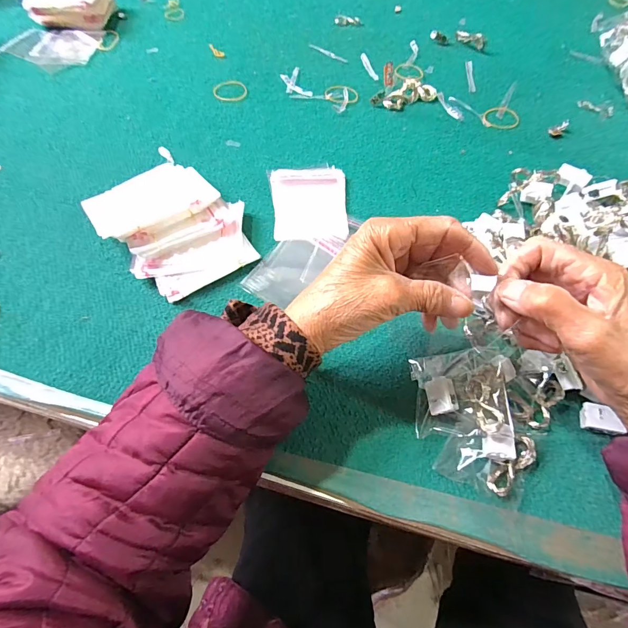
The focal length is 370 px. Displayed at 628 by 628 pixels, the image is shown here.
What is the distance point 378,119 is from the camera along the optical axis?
47.2cm

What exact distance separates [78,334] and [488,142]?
492 mm

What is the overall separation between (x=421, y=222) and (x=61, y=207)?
38.5 centimetres

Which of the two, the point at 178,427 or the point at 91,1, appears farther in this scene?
the point at 91,1

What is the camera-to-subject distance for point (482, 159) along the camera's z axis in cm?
43.5

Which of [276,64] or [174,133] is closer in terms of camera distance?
[174,133]

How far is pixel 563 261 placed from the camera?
22.7 cm

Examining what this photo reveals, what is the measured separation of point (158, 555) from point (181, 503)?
0.03 metres

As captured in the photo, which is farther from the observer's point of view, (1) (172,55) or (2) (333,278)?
(1) (172,55)

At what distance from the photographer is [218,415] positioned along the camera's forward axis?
21.7cm

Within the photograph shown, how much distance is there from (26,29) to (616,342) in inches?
33.33

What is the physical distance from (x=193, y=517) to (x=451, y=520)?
17.5 centimetres

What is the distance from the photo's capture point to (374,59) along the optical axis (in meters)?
0.53

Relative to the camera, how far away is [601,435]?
27.8 cm

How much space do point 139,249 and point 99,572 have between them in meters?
0.25

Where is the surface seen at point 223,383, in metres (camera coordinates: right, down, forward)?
(-0.053, 0.041, 0.217)

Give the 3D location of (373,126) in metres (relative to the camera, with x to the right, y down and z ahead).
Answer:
(0.074, -0.233, 0.465)

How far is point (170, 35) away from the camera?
57.1 cm

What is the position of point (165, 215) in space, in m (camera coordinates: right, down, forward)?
(-0.141, -0.093, 0.353)

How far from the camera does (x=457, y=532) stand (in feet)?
0.83

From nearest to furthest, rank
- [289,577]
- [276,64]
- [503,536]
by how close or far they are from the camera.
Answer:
[503,536] < [289,577] < [276,64]

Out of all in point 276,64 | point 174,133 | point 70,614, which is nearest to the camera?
point 70,614

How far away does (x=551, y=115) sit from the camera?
18.60 inches
